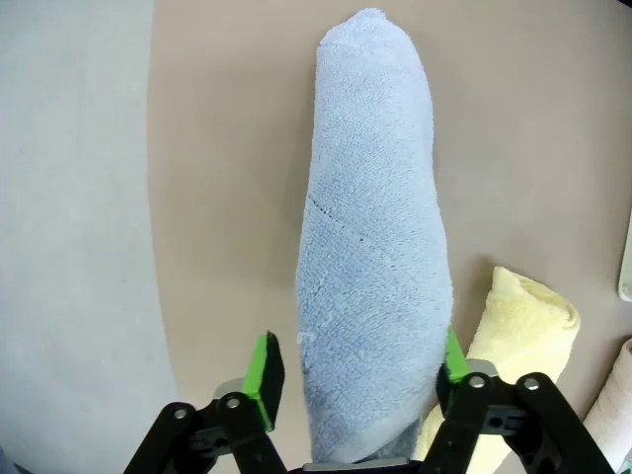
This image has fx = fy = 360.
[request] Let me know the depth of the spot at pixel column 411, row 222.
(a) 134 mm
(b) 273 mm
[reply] (a) 134 mm
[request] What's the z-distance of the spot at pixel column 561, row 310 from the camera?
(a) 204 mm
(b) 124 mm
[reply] (a) 204 mm
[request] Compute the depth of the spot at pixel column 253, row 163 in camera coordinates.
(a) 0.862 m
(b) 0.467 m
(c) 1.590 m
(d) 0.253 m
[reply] (d) 0.253 m
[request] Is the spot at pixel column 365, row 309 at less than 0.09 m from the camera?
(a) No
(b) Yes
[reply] (a) No
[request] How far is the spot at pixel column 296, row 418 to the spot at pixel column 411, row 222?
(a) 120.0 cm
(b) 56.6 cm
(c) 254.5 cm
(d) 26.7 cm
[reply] (d) 26.7 cm
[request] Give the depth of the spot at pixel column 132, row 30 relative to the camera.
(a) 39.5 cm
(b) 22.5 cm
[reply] (b) 22.5 cm
